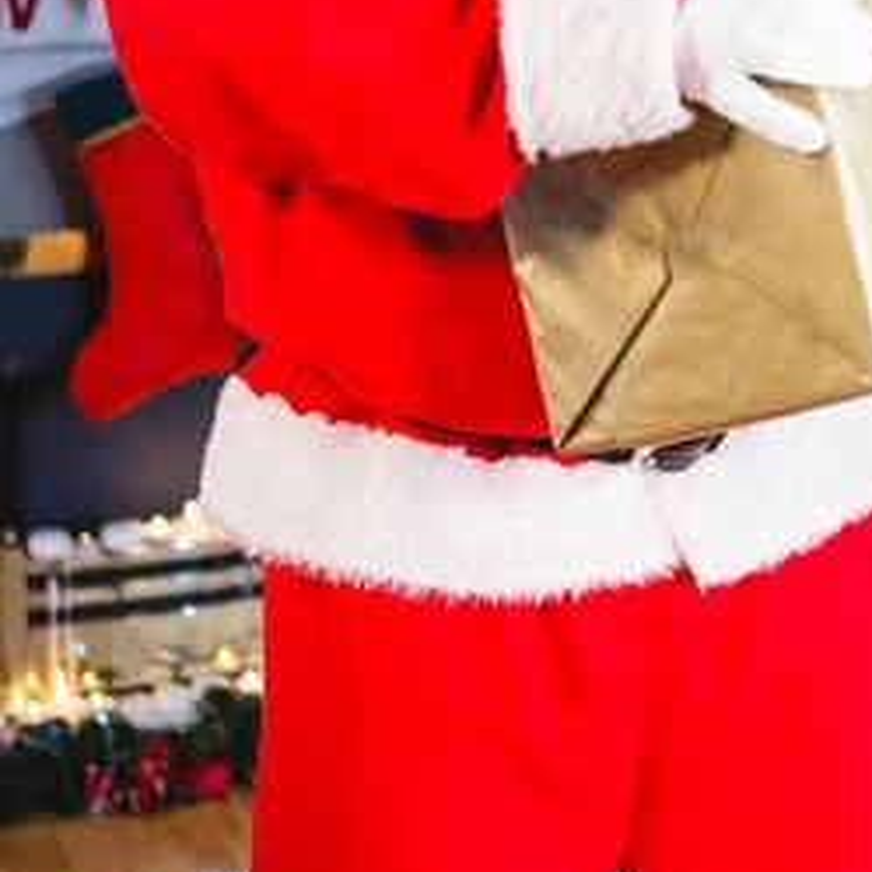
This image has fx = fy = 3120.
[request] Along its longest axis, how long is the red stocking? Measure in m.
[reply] 0.41
